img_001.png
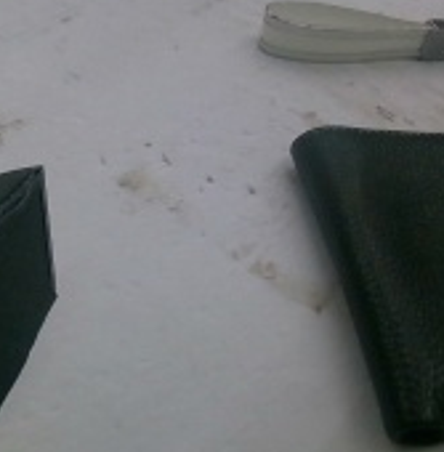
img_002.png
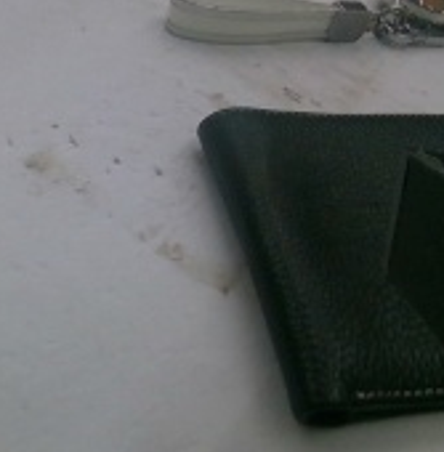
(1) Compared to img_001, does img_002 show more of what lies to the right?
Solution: yes
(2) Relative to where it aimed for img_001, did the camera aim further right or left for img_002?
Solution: right
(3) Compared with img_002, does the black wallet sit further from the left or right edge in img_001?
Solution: left
